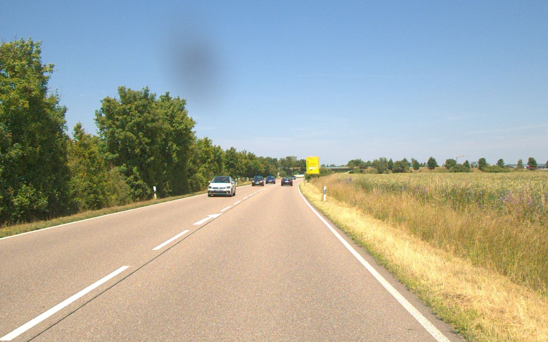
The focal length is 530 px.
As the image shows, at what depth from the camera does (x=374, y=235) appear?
43.3ft

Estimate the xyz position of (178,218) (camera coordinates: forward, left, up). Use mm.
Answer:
(18921, 3397, -1616)

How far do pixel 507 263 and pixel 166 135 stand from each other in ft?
99.8

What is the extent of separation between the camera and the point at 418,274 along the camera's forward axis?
798 centimetres

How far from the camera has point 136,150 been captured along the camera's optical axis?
31665mm

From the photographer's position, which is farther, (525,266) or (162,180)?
(162,180)

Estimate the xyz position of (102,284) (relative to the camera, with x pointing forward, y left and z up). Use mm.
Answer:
(7449, 2397, -1518)

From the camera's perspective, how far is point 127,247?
37.1 ft

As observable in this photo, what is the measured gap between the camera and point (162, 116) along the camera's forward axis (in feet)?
113

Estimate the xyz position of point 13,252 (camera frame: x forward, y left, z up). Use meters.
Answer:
(10.45, 5.08, -1.52)

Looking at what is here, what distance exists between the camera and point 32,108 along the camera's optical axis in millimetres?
18664

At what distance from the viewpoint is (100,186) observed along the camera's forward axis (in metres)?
25.2

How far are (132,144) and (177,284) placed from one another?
2568 centimetres

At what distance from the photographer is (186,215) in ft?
67.1

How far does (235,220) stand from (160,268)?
9597mm

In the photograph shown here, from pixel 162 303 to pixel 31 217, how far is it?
14.6 meters

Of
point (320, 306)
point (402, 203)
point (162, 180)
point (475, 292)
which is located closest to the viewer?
point (320, 306)

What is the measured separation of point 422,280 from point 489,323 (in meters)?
2.20

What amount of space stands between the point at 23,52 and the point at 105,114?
650 inches

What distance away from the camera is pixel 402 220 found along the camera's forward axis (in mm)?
17647

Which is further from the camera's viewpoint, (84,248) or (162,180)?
(162,180)

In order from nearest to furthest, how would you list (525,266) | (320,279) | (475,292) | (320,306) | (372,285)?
(320,306)
(475,292)
(372,285)
(320,279)
(525,266)

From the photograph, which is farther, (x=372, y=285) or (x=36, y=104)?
(x=36, y=104)
